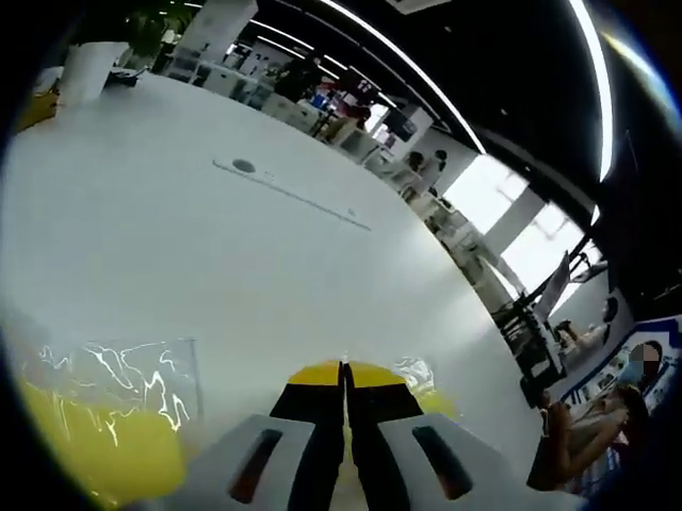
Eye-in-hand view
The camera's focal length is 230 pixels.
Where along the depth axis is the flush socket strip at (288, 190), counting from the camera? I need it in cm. Close to 33.2 cm.
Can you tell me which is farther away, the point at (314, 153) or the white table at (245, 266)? Probably the point at (314, 153).
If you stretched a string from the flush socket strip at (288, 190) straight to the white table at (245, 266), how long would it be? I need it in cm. About 19.0 cm.
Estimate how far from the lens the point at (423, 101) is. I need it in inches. Its depth is about 183.0 in.
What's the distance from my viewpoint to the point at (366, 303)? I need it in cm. Roughly 24.5 cm.
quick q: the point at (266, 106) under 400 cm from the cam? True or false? True.
